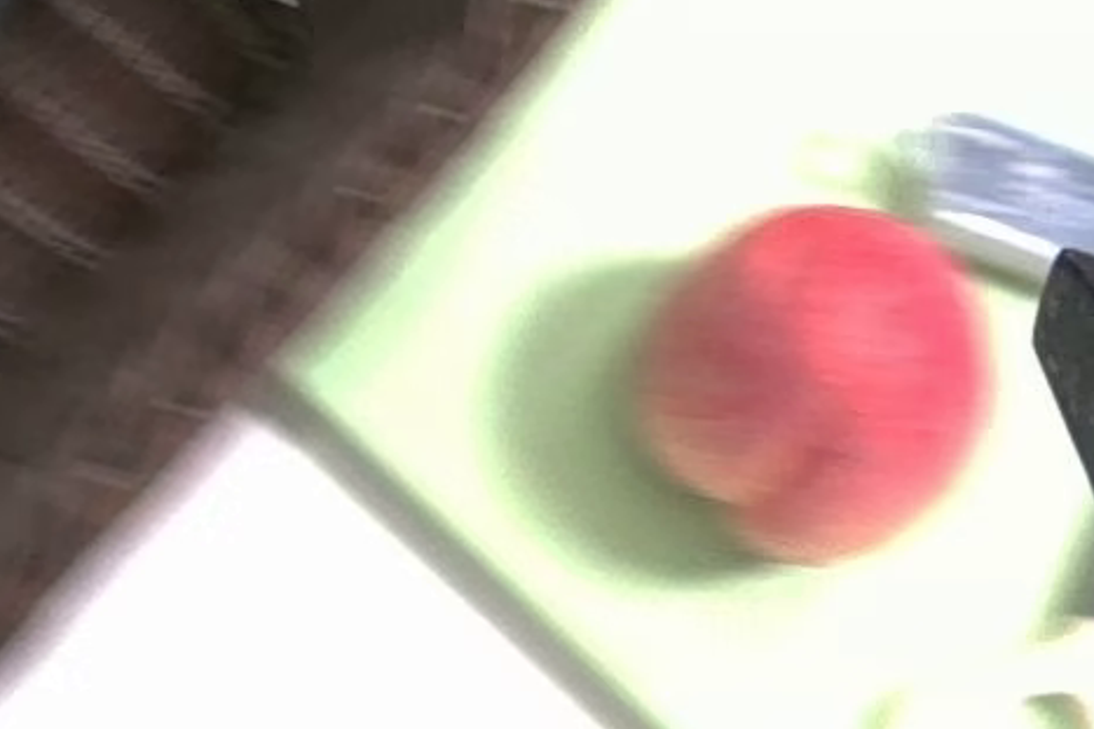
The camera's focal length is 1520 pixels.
(1) Would you mind estimating how wide the red peach is in m?
Solution: 0.065 m
(2) What's the z-distance of the red peach from the camera in m?
Solution: 0.284 m
